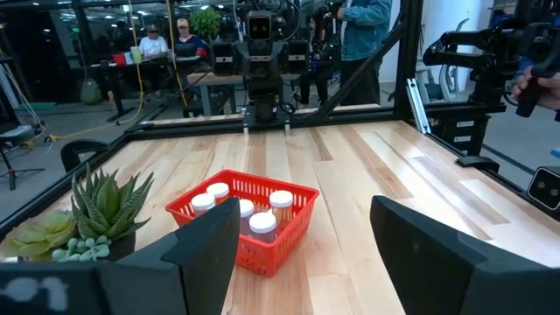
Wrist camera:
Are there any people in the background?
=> Yes, several people.
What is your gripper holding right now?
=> Nothing; the gripper is open and empty.
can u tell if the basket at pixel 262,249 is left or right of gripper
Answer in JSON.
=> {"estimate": "left"}
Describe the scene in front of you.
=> A light wooden table holds a container with several white-capped bottles, and there are succulent plants at the left. Black robotic equipment is mounted around the table's edges. Several people are in the room behind it, some seated and at least one standing.
